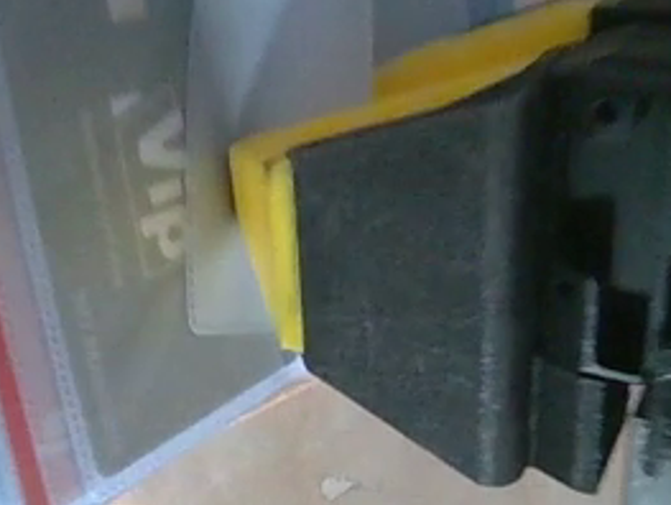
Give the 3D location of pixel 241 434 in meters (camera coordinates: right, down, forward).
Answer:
(-0.018, 0.035, 0.195)

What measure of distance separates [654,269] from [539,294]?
0.017 m

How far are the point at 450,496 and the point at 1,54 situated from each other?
0.150 metres

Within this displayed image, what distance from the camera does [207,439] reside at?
188 mm

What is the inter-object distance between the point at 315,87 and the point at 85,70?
4.5cm

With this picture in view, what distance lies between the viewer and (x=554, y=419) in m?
0.146

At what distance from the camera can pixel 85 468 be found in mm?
165

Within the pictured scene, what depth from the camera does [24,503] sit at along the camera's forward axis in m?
0.158

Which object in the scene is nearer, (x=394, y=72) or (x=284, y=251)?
(x=284, y=251)

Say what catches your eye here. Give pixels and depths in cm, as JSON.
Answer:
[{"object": "open card holder", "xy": [105, 192], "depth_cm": 16.0}]

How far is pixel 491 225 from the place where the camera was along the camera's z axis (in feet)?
0.430

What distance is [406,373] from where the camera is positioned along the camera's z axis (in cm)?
14.9

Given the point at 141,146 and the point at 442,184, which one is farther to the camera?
the point at 141,146

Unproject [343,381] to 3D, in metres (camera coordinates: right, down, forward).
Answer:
(0.001, 0.020, 0.156)

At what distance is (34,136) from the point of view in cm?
15.0

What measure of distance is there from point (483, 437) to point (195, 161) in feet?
0.223

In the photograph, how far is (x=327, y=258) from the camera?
0.485 feet

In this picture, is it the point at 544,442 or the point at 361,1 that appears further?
the point at 361,1
